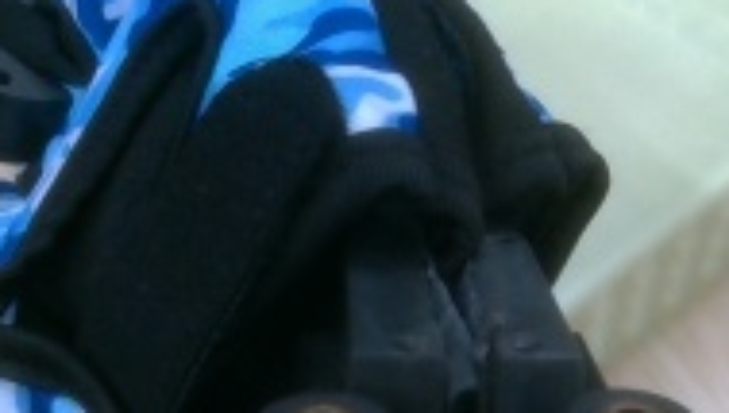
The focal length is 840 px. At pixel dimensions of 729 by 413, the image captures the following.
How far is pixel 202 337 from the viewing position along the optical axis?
8.6 centimetres

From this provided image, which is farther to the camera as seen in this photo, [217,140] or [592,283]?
[592,283]

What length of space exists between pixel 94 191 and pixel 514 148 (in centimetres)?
5.1

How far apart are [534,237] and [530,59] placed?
24.9 centimetres

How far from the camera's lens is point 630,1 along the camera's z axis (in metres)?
0.34

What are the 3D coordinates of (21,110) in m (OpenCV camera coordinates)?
(-0.060, -0.017, 0.145)

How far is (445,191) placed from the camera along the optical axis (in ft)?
0.28

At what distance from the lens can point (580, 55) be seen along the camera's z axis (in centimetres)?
32.9

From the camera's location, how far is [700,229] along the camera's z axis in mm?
211

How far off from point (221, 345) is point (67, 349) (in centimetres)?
2.5

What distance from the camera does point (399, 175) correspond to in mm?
84

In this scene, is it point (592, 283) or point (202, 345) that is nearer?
point (202, 345)

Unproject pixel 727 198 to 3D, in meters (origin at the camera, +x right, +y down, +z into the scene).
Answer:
(0.089, -0.002, 0.208)

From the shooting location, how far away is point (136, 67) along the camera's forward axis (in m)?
0.10

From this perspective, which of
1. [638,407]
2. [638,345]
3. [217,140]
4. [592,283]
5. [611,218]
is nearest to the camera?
[638,407]

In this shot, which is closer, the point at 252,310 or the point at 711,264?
the point at 252,310

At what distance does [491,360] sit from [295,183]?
0.03 m

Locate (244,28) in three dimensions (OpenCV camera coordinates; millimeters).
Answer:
(-14, -21, 98)

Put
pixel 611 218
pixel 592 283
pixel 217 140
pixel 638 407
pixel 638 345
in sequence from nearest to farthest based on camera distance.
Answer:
pixel 638 407 < pixel 217 140 < pixel 592 283 < pixel 638 345 < pixel 611 218

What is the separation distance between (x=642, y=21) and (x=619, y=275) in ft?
0.55

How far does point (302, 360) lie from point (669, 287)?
17.2cm

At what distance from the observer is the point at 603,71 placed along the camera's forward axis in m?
0.32

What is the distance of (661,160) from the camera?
0.969 ft
